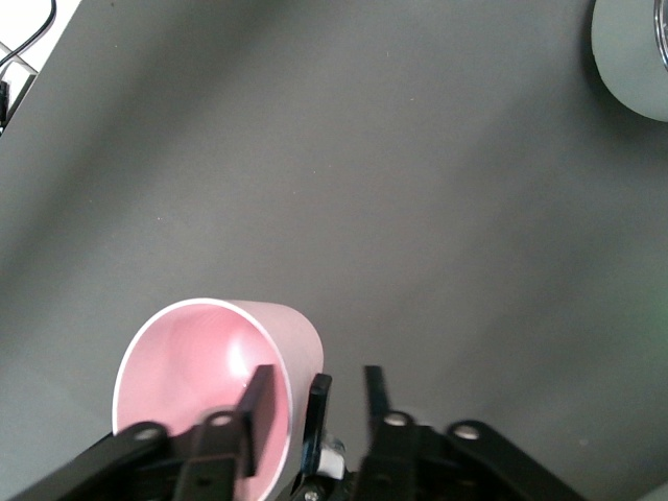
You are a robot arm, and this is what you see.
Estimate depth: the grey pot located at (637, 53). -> 16.7 in.
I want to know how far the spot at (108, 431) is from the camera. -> 28.5 in.
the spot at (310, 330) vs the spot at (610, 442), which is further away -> The spot at (610, 442).
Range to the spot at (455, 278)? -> 23.8 in.
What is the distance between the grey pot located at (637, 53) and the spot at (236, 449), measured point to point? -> 21.1 in.
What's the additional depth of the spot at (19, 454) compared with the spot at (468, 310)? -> 5.2 in.
